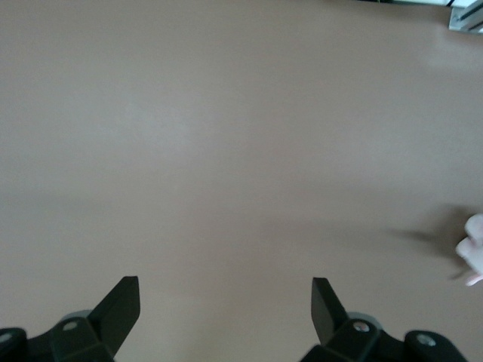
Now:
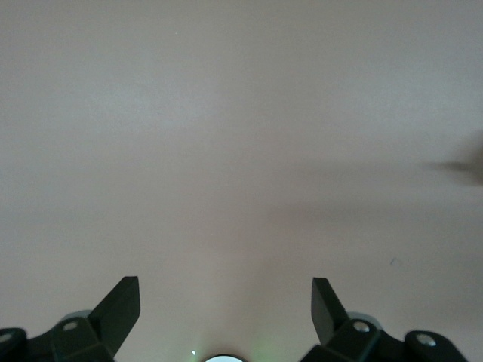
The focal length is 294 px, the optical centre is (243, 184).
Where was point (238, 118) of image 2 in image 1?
[209, 167]
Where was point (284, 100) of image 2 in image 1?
[255, 154]
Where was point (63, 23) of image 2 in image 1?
[55, 62]
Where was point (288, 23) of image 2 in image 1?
[265, 83]
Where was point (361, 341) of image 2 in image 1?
on the gripper
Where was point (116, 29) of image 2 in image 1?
[104, 72]
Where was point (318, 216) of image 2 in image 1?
[279, 270]
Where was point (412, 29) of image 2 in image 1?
[382, 101]
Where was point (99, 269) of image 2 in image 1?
[60, 297]
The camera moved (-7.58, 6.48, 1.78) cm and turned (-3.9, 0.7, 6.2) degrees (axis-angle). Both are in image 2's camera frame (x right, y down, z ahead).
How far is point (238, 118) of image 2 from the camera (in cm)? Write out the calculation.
Same point in image 1: (209, 167)
Lens distortion: small
With the camera's turn undone = (209, 167) rotated by (3.9, -0.7, -6.2) degrees = (202, 151)
Parallax in x = 202 - 238 = -36 px
Pixels from centre = 202 - 243 = -41 px
Depth = (focal length × move right - pixels from centre × move ahead) / parallax = (294 × (-7.58) - (-41) × 1.78) / (-36) = (-2228.52 - (-72.98)) / (-36) = -2155.54 / (-36) = 59.9 cm
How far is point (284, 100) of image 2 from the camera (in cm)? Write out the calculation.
Same point in image 1: (255, 154)
Lens distortion: small
With the camera's turn undone = (255, 154) rotated by (3.9, -0.7, -6.2) degrees = (247, 133)
Parallax in x = 247 - 284 = -37 px
Pixels from centre = 247 - 243 = 4 px
Depth = (focal length × move right - pixels from centre × move ahead) / parallax = (294 × (-7.58) - 4 × 1.78) / (-37) = (-2228.52 - 7.12) / (-37) = -2235.64 / (-37) = 60.4 cm
